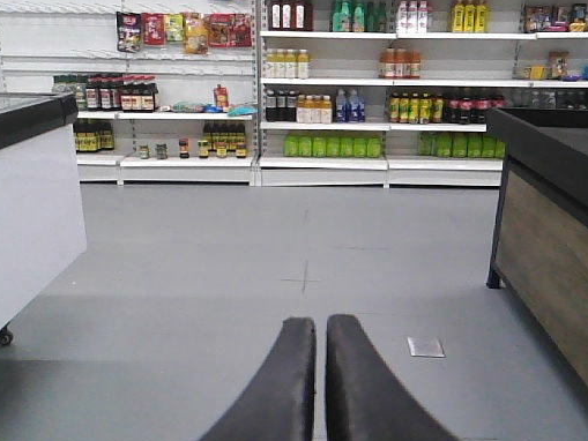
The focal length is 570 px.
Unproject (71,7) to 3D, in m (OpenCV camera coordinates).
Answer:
(-1.527, -1.466, 3.995)

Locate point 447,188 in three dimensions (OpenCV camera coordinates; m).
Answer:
(1.054, -0.219, 3.887)

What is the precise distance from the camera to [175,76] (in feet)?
13.490

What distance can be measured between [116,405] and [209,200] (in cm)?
205.9

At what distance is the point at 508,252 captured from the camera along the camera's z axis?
7.077ft

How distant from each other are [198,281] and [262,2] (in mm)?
2242

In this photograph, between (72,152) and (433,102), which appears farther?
(433,102)

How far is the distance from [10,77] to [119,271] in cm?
240.9

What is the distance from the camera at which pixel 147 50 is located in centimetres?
405.7

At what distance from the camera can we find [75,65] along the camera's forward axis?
4.143m

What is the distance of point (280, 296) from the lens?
2328 mm

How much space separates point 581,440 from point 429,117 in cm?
271.9

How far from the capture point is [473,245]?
287.3 cm

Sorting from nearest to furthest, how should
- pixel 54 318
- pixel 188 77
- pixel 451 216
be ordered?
pixel 54 318
pixel 451 216
pixel 188 77

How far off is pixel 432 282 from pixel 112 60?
2.871m

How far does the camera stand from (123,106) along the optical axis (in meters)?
3.912

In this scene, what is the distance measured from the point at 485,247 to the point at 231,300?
4.405ft

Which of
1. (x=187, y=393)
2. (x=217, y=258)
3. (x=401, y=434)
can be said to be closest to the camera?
(x=401, y=434)

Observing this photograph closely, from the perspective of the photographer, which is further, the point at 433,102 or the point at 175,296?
the point at 433,102

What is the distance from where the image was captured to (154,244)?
114.23 inches

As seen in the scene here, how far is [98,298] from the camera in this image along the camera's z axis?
2316mm

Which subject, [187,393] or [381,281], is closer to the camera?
[187,393]

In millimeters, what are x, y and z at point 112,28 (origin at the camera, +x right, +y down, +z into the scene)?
(-1263, -1345, 4047)
